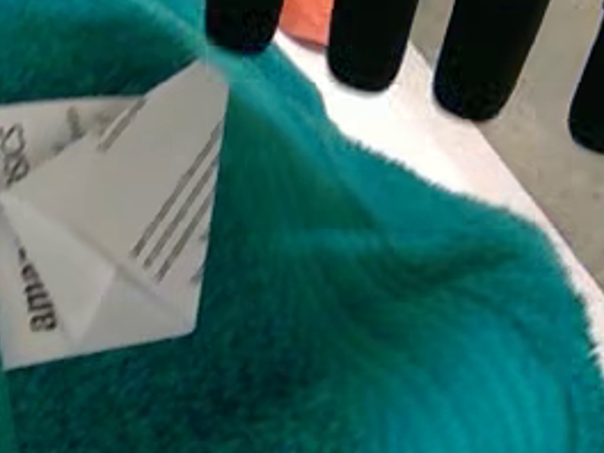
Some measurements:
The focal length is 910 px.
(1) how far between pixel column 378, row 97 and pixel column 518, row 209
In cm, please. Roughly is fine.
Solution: approx 16 centimeters
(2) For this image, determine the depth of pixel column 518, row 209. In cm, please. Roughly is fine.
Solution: Pixel column 518, row 209 sits about 65 centimeters away.
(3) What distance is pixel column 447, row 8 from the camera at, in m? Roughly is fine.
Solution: It's 0.77 meters away.
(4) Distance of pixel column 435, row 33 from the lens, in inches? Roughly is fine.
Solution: It's roughly 30 inches from the lens.
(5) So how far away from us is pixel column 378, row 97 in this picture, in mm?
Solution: 543 millimeters.
